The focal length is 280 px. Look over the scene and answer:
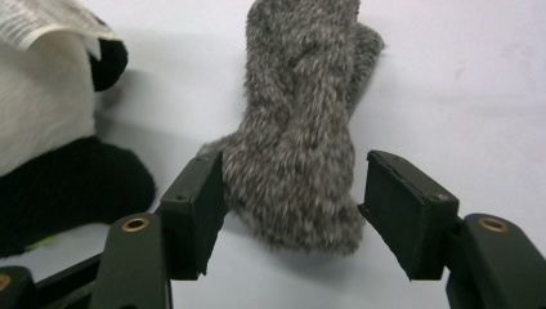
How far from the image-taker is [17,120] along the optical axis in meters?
0.129

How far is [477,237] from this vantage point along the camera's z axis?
60 mm

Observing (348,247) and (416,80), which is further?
(416,80)

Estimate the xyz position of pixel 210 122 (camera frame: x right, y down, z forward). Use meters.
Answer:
(-0.044, -0.022, 0.199)

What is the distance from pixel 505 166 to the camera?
5.99 inches

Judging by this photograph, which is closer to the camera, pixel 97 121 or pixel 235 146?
pixel 235 146

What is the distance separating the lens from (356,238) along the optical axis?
0.115 metres

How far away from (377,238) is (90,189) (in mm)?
159

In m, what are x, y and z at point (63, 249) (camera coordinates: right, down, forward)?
(-0.133, 0.061, 0.177)

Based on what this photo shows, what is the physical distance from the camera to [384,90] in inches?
7.33

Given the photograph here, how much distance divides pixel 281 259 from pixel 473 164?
120mm

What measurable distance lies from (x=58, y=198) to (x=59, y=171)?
0.014 meters

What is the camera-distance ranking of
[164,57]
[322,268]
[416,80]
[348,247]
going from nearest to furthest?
1. [348,247]
2. [322,268]
3. [416,80]
4. [164,57]

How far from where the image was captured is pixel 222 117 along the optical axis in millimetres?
200

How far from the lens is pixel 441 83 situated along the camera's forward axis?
18.1 centimetres

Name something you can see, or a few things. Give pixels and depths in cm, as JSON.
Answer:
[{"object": "black-and-white plush panda", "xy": [45, 129], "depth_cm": 13.9}, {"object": "pale blue table cover", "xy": [464, 84], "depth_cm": 17.7}, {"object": "grey furry knitted mitten", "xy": [303, 122], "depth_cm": 13.4}]

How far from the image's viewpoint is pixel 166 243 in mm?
66

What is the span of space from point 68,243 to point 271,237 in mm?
141
